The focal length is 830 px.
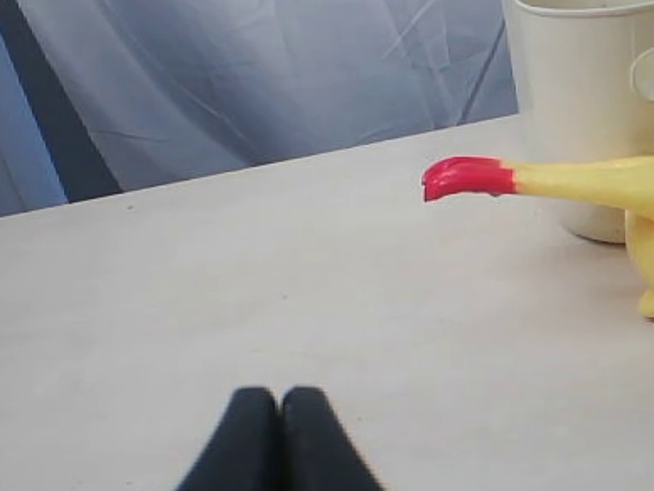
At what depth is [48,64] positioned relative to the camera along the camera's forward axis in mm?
956

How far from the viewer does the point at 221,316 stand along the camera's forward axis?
1.700ft

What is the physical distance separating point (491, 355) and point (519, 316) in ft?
0.12

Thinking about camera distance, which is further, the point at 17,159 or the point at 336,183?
the point at 17,159

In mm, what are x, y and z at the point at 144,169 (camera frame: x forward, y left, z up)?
(1017, 227, 94)

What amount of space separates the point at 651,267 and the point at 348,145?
0.52 metres

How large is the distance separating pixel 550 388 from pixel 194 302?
0.769 ft

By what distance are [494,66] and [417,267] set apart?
1.232 ft

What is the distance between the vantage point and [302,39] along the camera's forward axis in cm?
83.9

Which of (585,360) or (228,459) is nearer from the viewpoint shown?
(228,459)

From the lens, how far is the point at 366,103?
871 millimetres

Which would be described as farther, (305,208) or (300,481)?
(305,208)

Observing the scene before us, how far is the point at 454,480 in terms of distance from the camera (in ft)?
1.23

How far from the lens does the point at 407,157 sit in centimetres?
66.7

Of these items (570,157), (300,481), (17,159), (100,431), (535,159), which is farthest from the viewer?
(17,159)

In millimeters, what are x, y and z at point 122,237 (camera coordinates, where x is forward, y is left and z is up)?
(644, 161, 7)

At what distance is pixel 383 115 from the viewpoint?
87.7 cm

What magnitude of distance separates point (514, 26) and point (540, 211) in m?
0.13

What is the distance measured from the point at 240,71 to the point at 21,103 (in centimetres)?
31.2

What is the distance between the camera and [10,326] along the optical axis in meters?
0.56

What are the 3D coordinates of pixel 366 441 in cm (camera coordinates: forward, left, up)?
(40.3, -1.9, -9.4)

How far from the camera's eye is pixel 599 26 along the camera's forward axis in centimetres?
42.7

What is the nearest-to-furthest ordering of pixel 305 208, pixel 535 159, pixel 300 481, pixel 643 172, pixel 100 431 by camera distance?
pixel 300 481 < pixel 643 172 < pixel 100 431 < pixel 535 159 < pixel 305 208
